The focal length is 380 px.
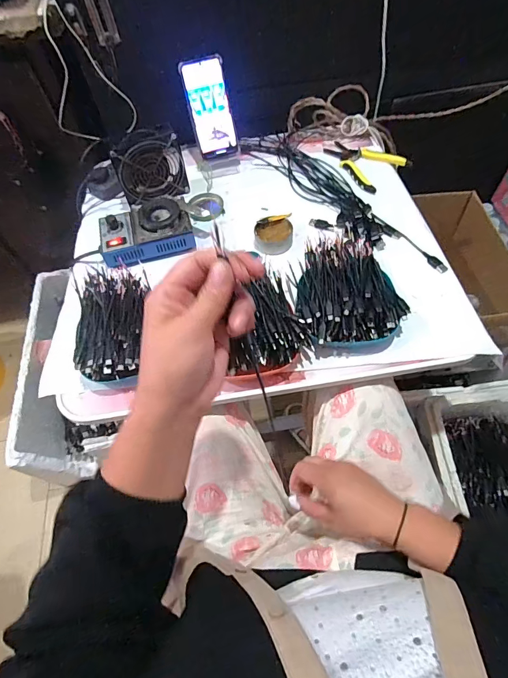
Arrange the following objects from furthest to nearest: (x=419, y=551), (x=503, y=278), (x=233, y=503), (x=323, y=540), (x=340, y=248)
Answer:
(x=503, y=278), (x=340, y=248), (x=233, y=503), (x=323, y=540), (x=419, y=551)

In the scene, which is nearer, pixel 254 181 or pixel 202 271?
pixel 202 271

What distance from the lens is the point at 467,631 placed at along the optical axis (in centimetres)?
24.0

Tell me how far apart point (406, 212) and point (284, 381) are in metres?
0.39

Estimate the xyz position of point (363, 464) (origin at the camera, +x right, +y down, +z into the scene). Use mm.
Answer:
(142, 163, 498)

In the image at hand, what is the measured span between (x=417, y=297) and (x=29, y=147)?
0.77 metres

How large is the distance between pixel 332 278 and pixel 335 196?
0.24m

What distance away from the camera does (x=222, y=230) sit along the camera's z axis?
67.1 centimetres

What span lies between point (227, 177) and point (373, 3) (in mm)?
371

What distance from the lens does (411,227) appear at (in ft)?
2.13

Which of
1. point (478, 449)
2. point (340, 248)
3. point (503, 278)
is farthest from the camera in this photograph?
point (503, 278)

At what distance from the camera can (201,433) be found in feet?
1.68

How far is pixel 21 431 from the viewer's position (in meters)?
0.82

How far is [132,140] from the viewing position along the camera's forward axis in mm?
643

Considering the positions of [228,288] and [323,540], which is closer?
[228,288]

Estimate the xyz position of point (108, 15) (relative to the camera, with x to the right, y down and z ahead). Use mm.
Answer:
(-237, -526, 622)

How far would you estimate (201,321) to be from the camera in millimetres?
265

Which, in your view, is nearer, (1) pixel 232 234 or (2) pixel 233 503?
(2) pixel 233 503

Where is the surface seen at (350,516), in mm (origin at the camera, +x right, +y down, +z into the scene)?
(98, 180, 390)

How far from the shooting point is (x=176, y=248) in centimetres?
63.5

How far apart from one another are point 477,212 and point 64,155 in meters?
0.92

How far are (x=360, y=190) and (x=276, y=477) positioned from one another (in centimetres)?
52.0

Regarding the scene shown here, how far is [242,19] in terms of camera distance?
2.283 feet
